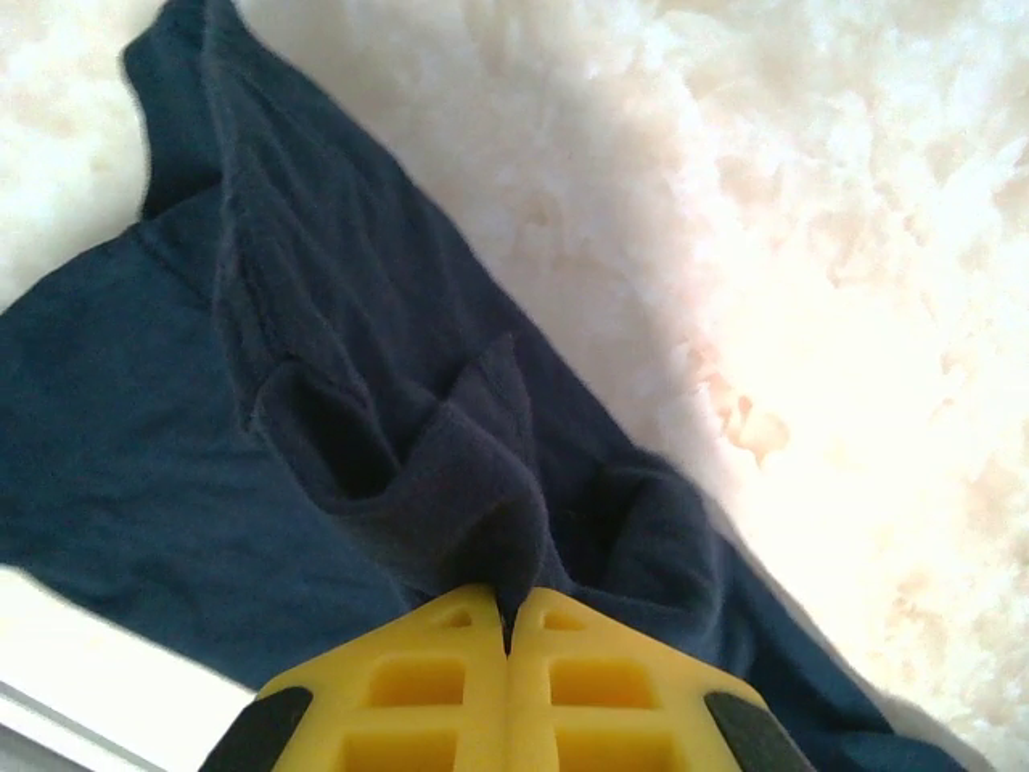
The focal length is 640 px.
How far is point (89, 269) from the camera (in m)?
0.201
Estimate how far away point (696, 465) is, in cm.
29.3
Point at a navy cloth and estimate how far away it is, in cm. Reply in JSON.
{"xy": [286, 425], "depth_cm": 15.2}
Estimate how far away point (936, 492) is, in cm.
33.8
